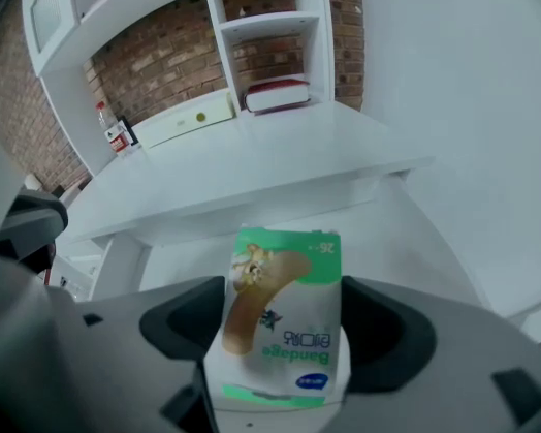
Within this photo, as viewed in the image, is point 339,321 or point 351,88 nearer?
point 339,321

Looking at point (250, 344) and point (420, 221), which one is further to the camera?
point (420, 221)

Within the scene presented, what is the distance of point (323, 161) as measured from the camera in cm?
18.3

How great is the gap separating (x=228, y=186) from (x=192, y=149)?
200mm

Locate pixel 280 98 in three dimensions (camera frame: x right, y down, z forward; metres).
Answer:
(0.023, -0.304, 0.338)

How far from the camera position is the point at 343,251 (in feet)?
0.776

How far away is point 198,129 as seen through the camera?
0.402 m

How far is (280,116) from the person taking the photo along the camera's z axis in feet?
1.103

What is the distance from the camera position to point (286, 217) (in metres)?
0.287

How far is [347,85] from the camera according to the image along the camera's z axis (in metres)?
0.566

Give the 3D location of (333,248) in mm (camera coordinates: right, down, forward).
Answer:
(39, 20, 92)

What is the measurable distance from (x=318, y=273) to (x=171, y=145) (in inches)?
18.69

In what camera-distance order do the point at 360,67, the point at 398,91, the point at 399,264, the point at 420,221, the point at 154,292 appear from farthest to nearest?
the point at 360,67, the point at 398,91, the point at 399,264, the point at 420,221, the point at 154,292

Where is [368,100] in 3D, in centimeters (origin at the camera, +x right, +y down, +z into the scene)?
(49.5, -57.9, 58.2)

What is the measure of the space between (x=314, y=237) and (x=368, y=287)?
4.3 cm

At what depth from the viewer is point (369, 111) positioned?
23.99 inches

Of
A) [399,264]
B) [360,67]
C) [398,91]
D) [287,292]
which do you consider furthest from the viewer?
[360,67]

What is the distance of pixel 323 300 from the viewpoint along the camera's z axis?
3.11 inches

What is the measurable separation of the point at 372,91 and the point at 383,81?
0.332 ft

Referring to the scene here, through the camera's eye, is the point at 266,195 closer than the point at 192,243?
Yes

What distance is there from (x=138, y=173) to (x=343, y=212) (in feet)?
1.518

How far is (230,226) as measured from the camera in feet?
0.946

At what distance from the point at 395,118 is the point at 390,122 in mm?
40
